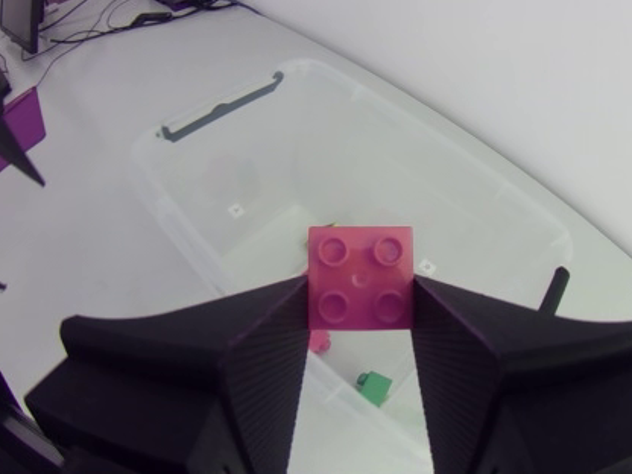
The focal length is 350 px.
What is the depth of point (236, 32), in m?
0.676
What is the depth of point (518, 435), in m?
0.033
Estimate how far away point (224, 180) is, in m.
0.301
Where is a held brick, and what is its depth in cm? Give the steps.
Pixel: (360, 263)
Opposite edges: (309, 278), (412, 278)
Apparent size = 412 - 309 = 103 px
Physical size ~ 2.9 cm
Distance = focal length * physical size / apparent size = 350 * 2.9 / 103 = 9.9 cm
